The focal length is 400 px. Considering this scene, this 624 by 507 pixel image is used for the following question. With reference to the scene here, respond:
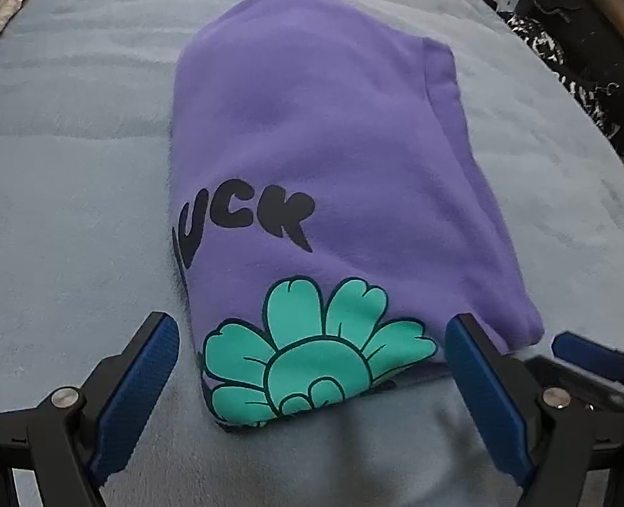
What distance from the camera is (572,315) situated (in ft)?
1.087

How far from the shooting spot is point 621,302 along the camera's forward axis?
0.365m

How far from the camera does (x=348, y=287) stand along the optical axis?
183 millimetres

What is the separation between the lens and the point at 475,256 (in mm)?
207

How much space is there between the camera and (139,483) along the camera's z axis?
6.80 inches

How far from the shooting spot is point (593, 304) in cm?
34.9

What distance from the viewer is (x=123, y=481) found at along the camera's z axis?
171 mm
